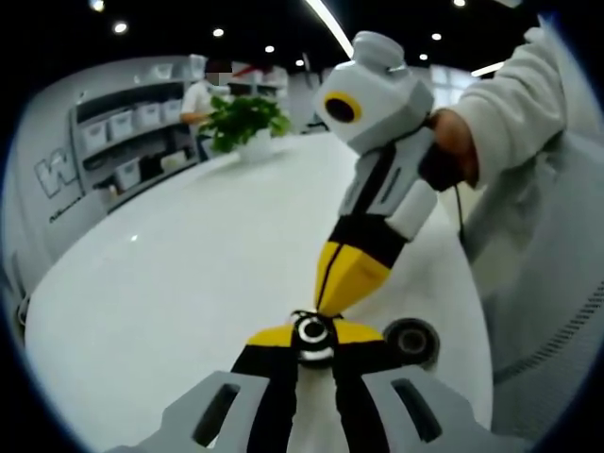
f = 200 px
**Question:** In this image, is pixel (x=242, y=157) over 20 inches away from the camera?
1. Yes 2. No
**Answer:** 1.

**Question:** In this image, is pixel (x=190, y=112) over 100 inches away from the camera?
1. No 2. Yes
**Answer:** 1.

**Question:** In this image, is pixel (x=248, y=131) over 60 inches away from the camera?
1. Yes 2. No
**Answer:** 2.

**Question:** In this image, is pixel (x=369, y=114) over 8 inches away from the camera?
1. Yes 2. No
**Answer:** 2.

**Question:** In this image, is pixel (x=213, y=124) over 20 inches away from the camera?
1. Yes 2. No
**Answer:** 1.

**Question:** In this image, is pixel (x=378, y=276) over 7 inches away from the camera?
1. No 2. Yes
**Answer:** 1.

